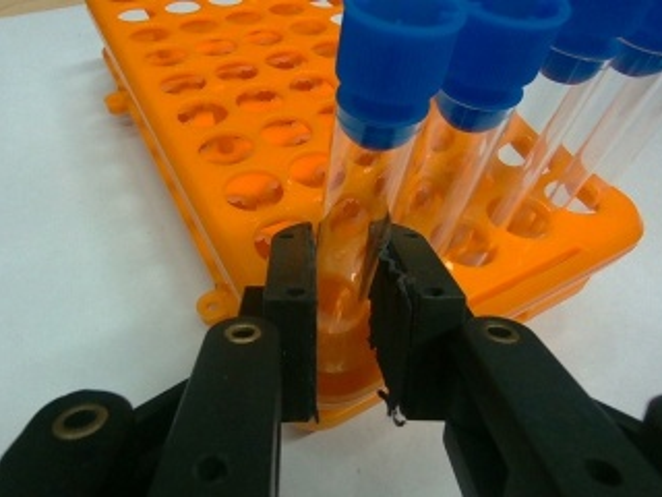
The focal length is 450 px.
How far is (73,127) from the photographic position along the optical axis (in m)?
0.226

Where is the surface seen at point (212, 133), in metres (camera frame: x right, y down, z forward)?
(-0.041, -0.039, 0.152)

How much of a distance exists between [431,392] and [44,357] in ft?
0.443

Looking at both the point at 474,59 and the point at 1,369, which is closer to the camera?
the point at 474,59

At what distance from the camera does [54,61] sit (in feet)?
0.869

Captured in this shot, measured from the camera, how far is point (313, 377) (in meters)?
0.079

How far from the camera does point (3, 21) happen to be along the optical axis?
0.293 meters

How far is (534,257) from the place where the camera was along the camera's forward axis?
0.421 ft

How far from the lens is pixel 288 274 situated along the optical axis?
3.26 inches

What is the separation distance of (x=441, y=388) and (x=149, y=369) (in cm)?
10.7

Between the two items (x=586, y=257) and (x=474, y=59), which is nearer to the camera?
(x=474, y=59)

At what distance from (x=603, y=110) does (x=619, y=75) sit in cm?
1.0

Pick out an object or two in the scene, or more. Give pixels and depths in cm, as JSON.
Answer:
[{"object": "blue cap", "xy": [396, 63], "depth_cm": 5.2}, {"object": "rack", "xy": [226, 125], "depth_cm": 15.6}]

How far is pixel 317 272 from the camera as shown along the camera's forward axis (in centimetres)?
8.9

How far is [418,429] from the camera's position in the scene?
0.144 metres

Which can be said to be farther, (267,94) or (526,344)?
(267,94)

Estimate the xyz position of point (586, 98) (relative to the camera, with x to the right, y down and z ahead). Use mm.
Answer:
(51, -30, 94)

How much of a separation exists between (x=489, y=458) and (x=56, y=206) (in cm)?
19.6
